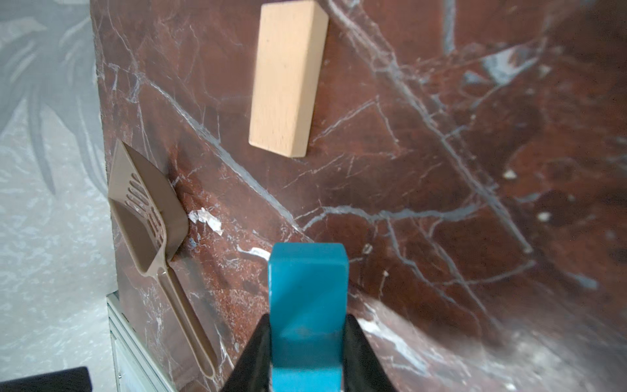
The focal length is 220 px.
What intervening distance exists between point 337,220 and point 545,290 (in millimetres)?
77

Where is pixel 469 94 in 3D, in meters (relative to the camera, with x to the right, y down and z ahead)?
(0.057, -0.033, 0.076)

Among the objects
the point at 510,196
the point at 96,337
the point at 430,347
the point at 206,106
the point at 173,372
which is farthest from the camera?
the point at 96,337

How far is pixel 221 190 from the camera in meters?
0.160

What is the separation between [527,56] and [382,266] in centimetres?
8.5

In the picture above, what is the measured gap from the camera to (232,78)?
0.448 ft

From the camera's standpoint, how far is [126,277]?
0.312 metres

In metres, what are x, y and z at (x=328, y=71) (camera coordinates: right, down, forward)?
(0.010, -0.055, 0.103)

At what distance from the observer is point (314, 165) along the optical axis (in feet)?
0.374

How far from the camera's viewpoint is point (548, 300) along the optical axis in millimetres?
73

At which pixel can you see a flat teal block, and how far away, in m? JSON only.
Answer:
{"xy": [307, 282], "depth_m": 0.081}

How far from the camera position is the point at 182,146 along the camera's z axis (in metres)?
0.180

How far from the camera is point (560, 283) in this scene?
71 millimetres

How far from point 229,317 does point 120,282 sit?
0.876ft

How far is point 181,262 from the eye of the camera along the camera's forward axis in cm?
21.2

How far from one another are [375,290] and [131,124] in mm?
269

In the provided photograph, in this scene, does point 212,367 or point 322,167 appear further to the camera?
point 212,367

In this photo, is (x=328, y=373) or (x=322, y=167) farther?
(x=322, y=167)
